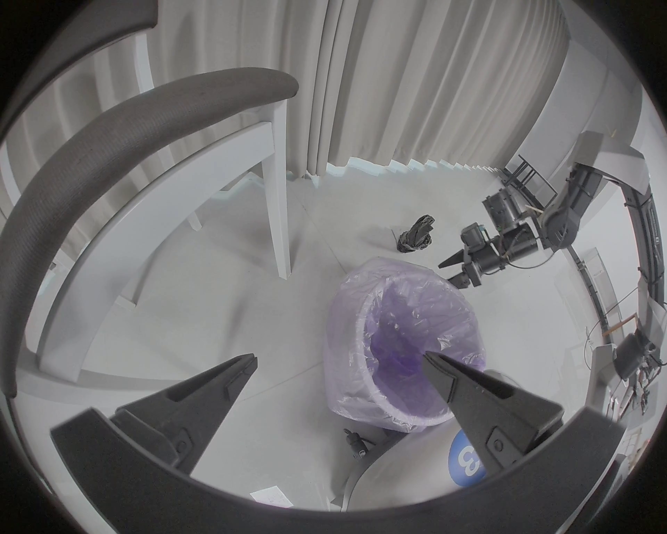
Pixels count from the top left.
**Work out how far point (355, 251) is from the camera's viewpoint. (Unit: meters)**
0.595m.

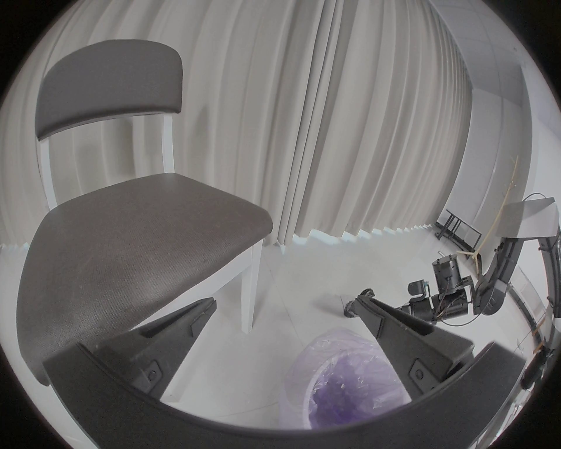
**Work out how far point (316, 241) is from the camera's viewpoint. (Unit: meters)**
1.008m.

